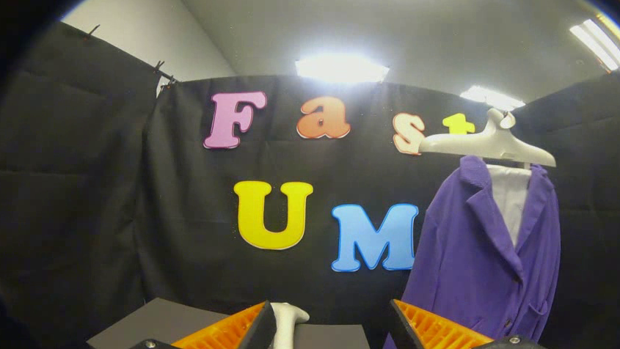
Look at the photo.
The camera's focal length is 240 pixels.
Guess how far the spot at (411, 224) is from the lens. I need it in cm. Number only.
Answer: 90.8
The purple coat @ (485, 251) nearer to the lens than the spot at (350, 88)? Answer yes or no.
Answer: Yes
Roughly how much farther back than the spot at (158, 70) is the spot at (311, 44) in cm? Number only.
Answer: 144.6
Guess how far the spot at (209, 146) is from the lens. I need it in cm. Number only.
Answer: 93.7
